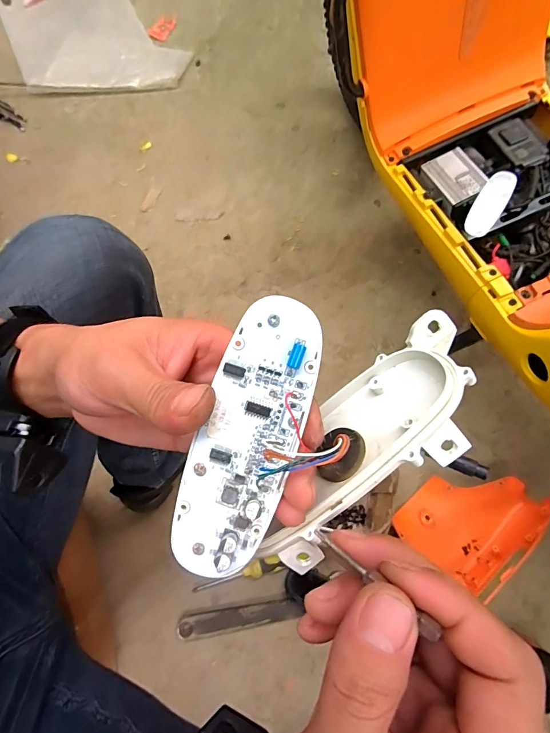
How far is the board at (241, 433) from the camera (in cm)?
15.2
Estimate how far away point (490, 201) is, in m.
0.556
